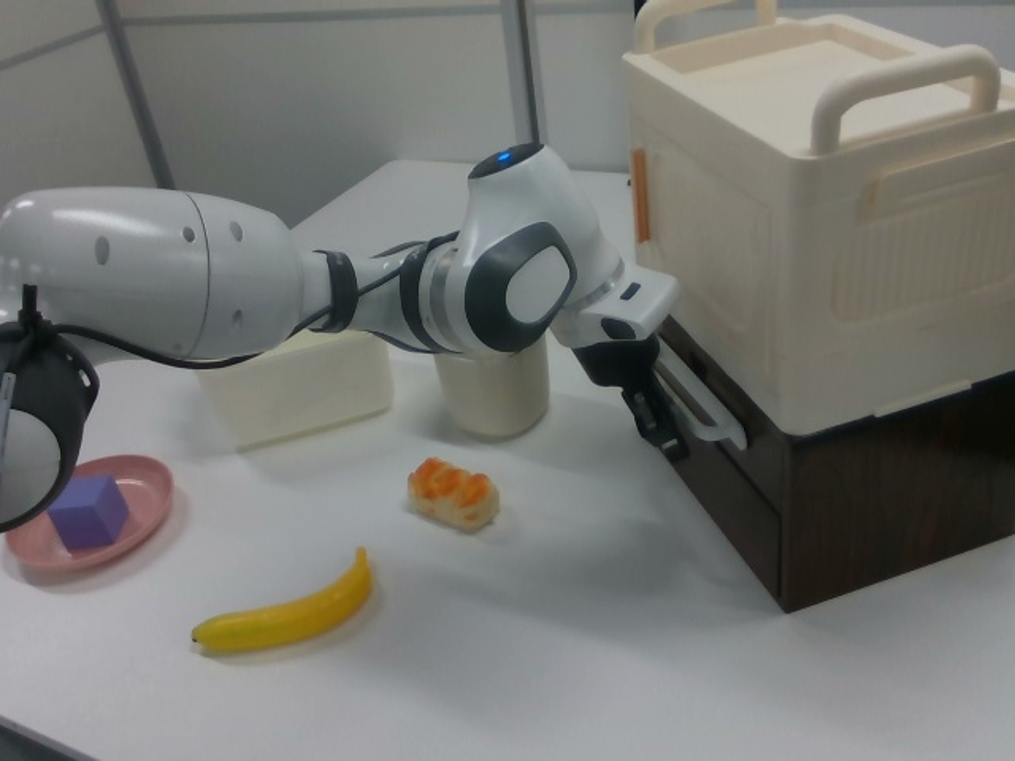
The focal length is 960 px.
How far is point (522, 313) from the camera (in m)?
0.749
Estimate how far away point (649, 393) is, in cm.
87.9
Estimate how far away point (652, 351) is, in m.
0.873
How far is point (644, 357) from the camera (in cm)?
86.8
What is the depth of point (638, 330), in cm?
79.9
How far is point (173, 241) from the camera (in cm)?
57.3
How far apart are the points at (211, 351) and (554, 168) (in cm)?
32.2
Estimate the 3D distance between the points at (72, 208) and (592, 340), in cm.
43.6
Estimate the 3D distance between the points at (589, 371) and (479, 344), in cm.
15.7
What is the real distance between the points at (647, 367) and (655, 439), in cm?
7.2
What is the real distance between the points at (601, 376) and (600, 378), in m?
0.003
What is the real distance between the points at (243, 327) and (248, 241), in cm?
5.3
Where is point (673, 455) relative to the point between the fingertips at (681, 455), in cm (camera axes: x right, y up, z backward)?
-1.1, 0.1, 1.8
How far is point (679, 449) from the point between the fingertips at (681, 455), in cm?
2.4
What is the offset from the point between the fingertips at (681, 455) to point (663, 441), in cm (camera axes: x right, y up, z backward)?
-2.6, 1.7, 4.9
